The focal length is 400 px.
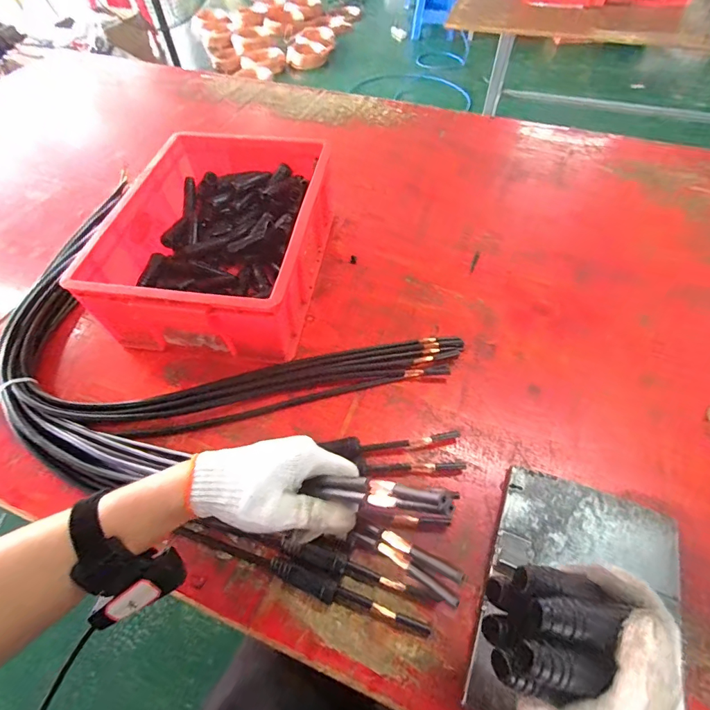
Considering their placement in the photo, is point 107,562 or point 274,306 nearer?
point 107,562

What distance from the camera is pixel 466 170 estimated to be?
88.3 centimetres

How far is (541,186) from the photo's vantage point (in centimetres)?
86.2

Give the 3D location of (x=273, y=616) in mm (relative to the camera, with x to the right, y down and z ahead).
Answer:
(-89, 286, 434)

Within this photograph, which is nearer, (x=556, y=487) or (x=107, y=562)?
(x=107, y=562)

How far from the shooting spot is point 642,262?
73.7cm

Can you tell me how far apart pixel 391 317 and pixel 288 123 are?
2.114ft

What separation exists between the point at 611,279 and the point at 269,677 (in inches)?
30.78

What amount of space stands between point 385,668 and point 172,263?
2.153 ft

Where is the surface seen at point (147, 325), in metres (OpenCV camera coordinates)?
(-0.301, -0.043, 0.574)

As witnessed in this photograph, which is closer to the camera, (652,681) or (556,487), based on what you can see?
(652,681)

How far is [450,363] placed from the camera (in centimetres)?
60.1

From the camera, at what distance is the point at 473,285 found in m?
0.701

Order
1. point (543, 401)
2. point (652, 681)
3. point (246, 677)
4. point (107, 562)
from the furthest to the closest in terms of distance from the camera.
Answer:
1. point (543, 401)
2. point (246, 677)
3. point (107, 562)
4. point (652, 681)

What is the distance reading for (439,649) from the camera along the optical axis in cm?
41.8

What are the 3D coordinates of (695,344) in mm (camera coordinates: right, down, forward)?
(534, -16, 621)

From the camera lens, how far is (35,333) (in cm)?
64.0

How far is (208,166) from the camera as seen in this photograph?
75.5 cm

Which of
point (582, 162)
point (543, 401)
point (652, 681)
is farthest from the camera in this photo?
point (582, 162)

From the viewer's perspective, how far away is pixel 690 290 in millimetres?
688

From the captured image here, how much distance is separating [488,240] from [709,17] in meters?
1.440

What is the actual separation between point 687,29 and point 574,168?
1097mm

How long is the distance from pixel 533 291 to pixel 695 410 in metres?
0.287
